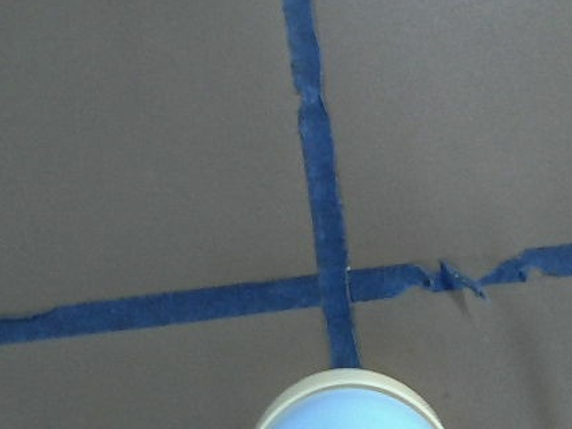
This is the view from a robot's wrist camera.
> From the camera, how far is point column 511, row 344?
7.5 inches.
> How far is point column 214, row 314 from point column 457, row 297?
3.0 inches or so.
> what's the real distance point column 479, row 274 to point column 72, row 253
The distance is about 5.0 inches.
> i need the depth for point column 214, row 314
Around 7.7 inches.
> Q: distance between point column 427, row 77 and point column 141, row 31?
About 3.7 inches.
> Depth estimate for point column 427, row 77, please.
Estimated at 7.7 inches.
> What's the range from the camera to point column 141, row 31?
About 8.0 inches.
